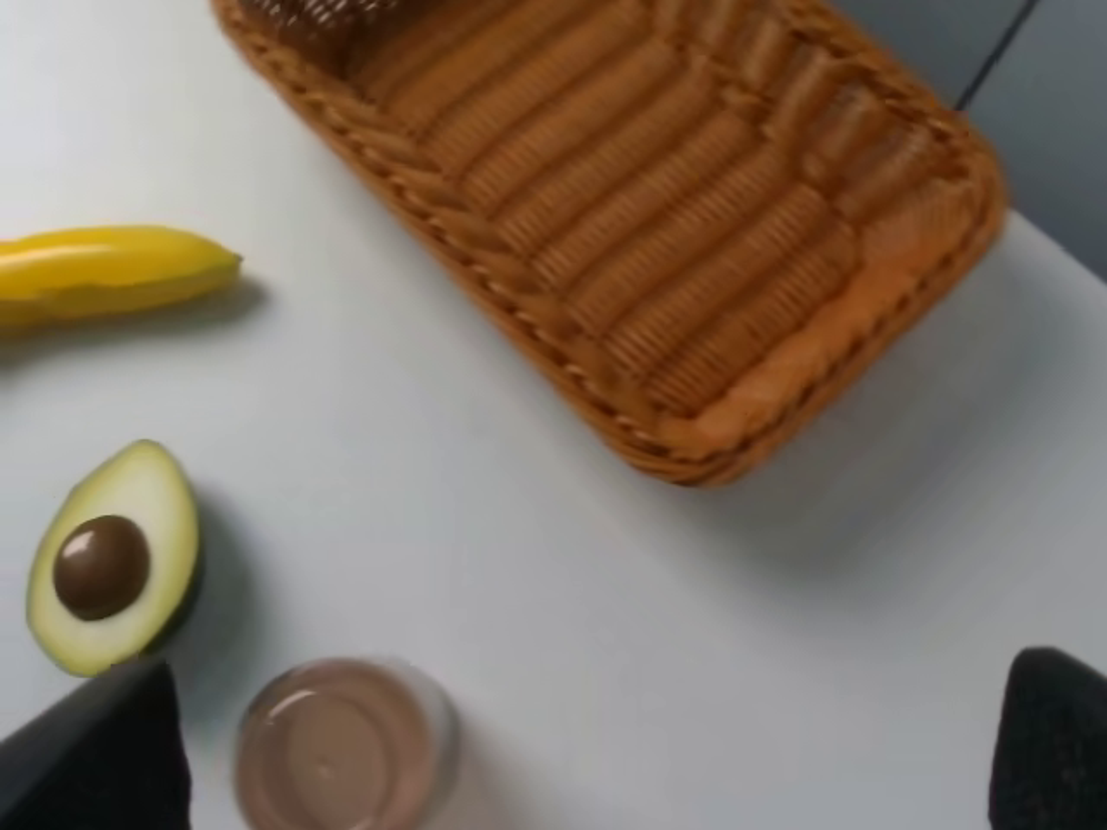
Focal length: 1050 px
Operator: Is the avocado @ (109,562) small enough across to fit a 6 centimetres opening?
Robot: no
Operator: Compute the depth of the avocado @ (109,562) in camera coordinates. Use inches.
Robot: Depth: 15.4 inches.
